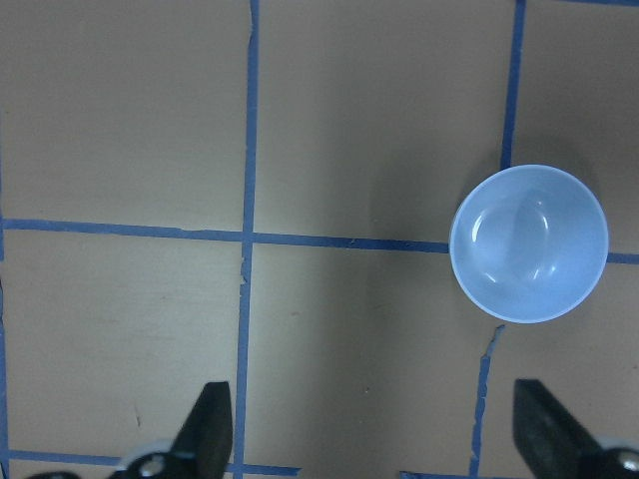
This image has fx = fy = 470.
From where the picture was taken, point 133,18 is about 421 mm away.
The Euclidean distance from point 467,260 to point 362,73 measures 199 mm.
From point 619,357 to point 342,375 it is 280 mm.
